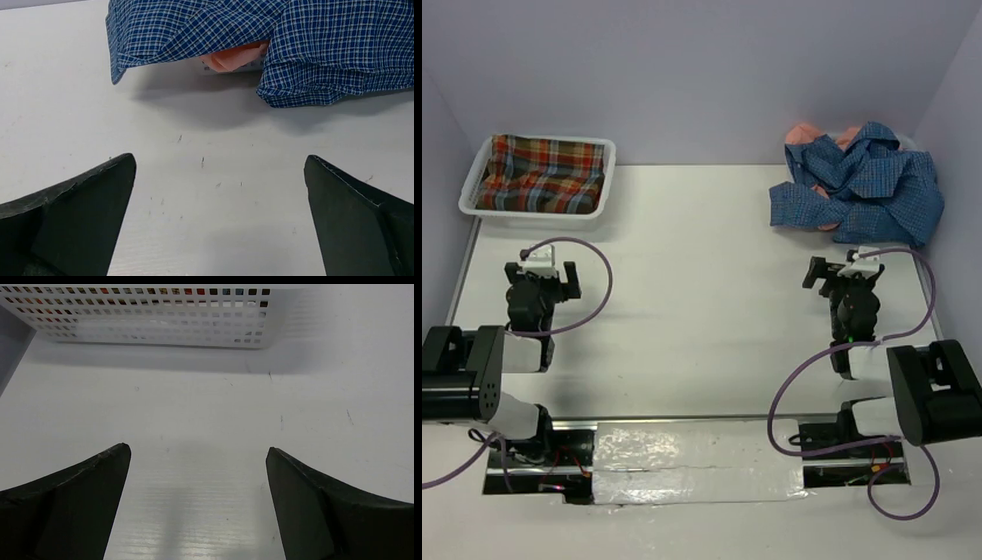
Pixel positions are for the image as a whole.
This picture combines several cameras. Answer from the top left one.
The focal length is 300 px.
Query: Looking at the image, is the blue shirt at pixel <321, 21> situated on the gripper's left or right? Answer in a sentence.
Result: Relative to the gripper, the blue shirt at pixel <321, 21> is on the right.
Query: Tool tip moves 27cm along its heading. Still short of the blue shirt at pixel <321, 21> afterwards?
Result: no
